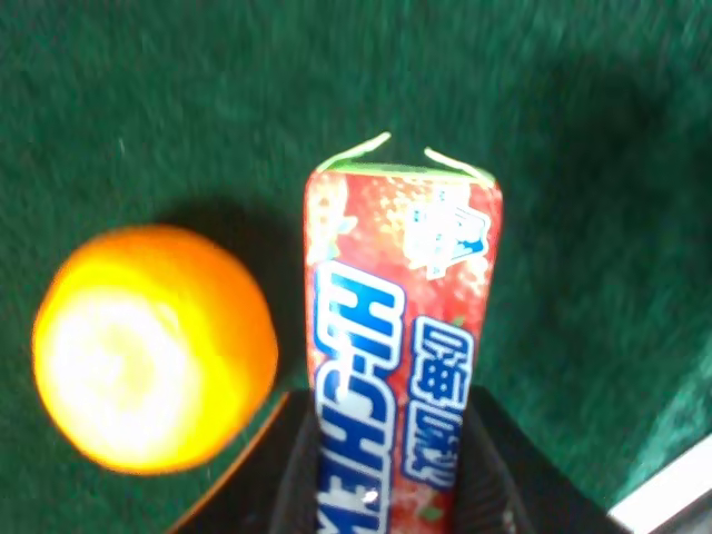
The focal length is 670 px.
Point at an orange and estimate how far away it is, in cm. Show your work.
Location: (150, 345)
Edge pixels: (64, 261), (237, 434)
Size in the image = √((237 − 64)² + (434 − 261)²) = 245 px
True size ≈ 7.3 cm
Distance from the camera = focal length × true size / size in the image = 670 × 7.3 / 245 = 20.0 cm
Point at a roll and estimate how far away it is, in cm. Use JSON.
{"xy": [401, 323], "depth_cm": 10.1}
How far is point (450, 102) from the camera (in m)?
0.23
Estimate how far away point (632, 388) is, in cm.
23.8
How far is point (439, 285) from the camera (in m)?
0.10
